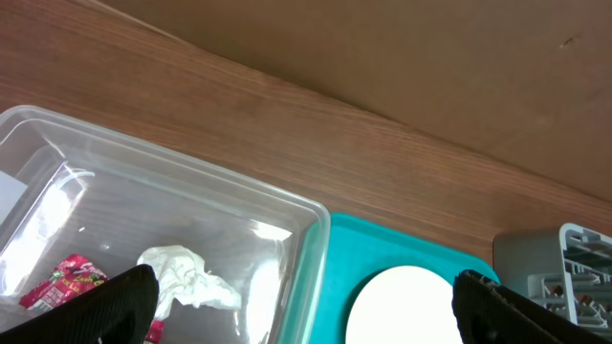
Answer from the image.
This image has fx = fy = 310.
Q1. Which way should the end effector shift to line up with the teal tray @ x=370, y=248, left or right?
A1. Right.

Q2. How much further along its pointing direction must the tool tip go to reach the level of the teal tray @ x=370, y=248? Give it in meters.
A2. ~0.270 meters.

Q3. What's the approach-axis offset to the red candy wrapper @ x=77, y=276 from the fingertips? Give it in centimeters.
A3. ~15.6 centimeters.

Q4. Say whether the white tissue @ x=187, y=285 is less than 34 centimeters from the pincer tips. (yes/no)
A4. Yes.

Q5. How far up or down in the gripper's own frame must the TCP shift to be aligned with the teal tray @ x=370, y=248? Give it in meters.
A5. 0.212 meters down.

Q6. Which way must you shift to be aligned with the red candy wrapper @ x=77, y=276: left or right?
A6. Left.

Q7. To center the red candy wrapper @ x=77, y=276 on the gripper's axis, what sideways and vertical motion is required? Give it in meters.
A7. 0.226 meters left / 0.154 meters down.

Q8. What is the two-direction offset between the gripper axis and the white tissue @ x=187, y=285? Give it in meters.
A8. 0.120 meters left / 0.168 meters down.

